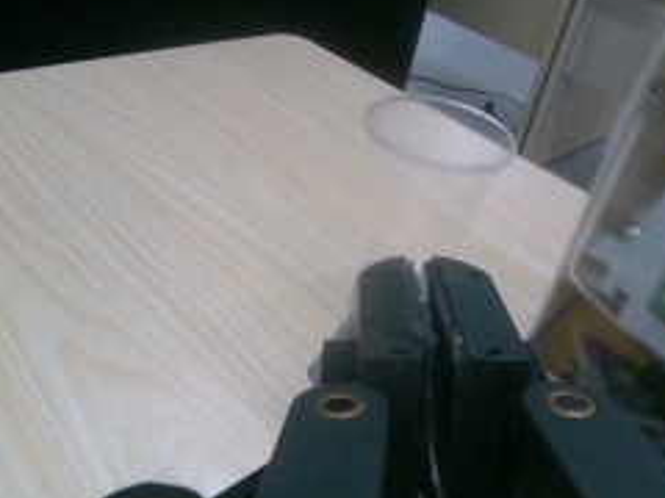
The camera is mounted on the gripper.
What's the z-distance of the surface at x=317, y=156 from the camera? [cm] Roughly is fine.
43

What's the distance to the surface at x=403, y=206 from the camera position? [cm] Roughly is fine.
28

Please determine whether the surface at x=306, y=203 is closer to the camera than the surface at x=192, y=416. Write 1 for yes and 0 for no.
0

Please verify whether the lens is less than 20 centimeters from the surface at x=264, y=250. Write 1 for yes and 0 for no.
0

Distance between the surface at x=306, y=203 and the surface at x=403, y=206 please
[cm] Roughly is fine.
11

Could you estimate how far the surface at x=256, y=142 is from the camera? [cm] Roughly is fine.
43

